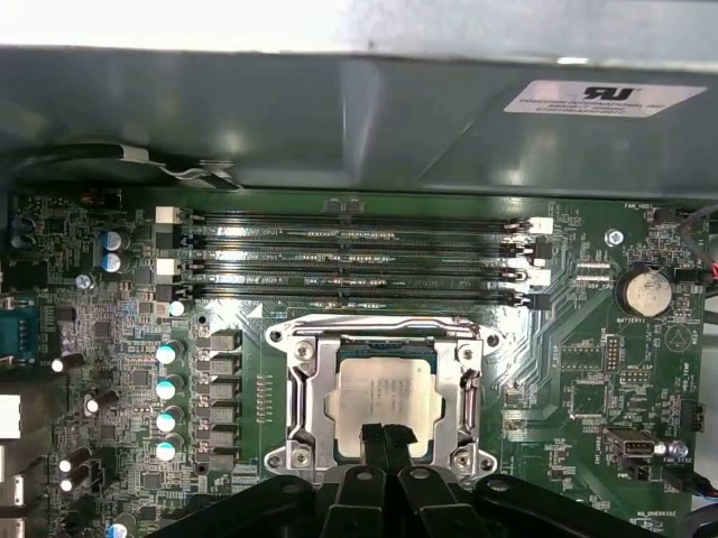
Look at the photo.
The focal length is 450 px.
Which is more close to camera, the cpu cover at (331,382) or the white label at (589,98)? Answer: the white label
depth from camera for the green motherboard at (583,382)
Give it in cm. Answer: approximately 19.7 cm
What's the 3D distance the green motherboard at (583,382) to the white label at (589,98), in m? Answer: approximately 0.154 m
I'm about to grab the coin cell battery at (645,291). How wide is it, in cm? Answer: approximately 2.3 cm
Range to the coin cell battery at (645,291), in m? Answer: approximately 0.190 m
